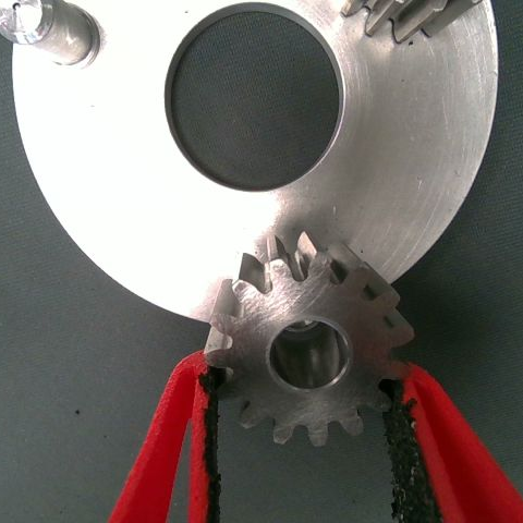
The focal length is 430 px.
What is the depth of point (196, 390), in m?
0.081
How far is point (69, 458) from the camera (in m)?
0.158
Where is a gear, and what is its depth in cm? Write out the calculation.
Location: (311, 365)
Edges: (279, 442), (337, 244)
Size in pixels = √((337 − 279)² + (442 − 244)²) = 206 px
Actual size ≈ 4.6 cm
Depth = focal length × actual size / size in pixels = 430 × 4.6 / 206 = 9.6 cm
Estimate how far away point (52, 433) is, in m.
0.155
